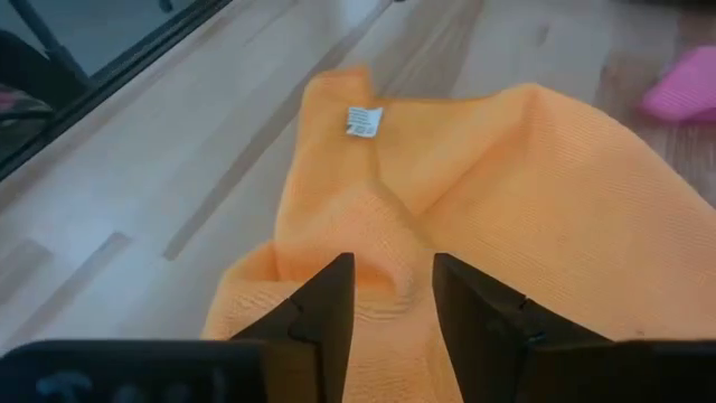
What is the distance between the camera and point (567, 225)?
19.0cm

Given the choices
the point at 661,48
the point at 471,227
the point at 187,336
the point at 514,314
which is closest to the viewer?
the point at 514,314

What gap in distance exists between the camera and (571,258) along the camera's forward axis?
17.9 centimetres

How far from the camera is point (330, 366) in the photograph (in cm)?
6.9

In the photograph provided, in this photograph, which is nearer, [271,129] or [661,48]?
[271,129]

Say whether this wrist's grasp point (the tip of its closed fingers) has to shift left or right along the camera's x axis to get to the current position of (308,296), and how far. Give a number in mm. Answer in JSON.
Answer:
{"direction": "left", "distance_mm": 21}

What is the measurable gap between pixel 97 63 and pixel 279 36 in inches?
69.07

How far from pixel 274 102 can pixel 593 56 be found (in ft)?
0.78

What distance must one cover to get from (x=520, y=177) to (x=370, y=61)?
5.68 inches

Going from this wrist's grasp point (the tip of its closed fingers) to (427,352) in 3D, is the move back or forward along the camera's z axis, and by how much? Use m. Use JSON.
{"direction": "forward", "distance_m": 0.047}

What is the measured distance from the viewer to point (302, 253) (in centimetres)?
15.4

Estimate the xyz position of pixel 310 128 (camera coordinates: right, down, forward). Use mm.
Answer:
(-30, -46, 222)

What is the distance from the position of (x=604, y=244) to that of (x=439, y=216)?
84mm

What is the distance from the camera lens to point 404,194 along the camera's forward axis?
0.20 m

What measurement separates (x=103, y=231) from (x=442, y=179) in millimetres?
193

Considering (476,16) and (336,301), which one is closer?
(336,301)

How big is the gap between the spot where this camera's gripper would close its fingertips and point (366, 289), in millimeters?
24

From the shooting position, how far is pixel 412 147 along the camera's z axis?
0.723 ft

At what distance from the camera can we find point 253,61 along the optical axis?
0.28 m

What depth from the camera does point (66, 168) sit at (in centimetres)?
23.1

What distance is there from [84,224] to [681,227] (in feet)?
1.07

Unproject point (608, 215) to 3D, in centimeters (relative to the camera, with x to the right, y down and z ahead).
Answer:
(13.2, 0.6, 19.1)

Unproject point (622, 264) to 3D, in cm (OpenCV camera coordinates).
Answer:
(12.9, 3.0, 17.6)

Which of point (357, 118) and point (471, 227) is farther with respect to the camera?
point (357, 118)

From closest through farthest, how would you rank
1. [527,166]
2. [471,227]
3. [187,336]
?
[187,336] → [471,227] → [527,166]

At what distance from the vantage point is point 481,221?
0.634 feet

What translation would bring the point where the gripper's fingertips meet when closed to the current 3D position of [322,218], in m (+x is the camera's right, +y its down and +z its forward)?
(-0.026, -0.012, 0.044)
